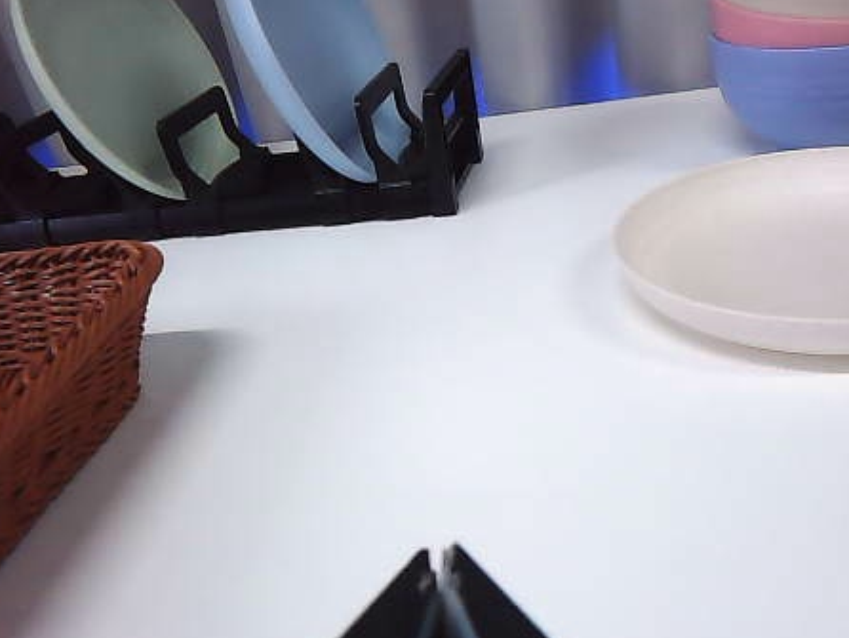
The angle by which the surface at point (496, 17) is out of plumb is 1 deg.
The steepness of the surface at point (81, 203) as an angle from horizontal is 3 deg.
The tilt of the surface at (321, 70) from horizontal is 68 deg.
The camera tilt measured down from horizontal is 26 deg.
